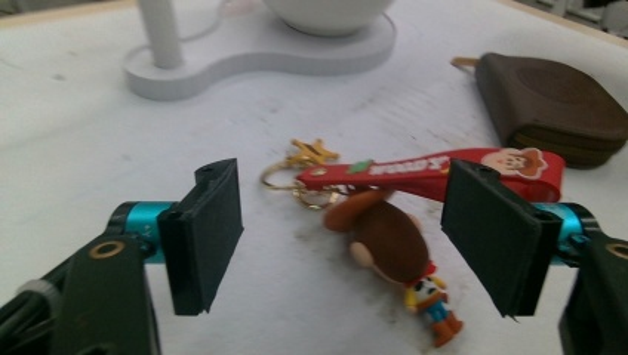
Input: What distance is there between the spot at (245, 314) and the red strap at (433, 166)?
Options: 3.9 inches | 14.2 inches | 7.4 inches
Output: 3.9 inches
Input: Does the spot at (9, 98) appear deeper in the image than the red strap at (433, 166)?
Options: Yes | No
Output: Yes
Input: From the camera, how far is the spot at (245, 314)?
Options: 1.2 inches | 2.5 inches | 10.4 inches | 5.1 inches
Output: 5.1 inches
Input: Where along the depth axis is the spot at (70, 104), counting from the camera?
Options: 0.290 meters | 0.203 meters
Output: 0.203 meters
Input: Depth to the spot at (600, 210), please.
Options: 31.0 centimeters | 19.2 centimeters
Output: 19.2 centimeters
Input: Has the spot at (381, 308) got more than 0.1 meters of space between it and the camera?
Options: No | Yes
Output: Yes
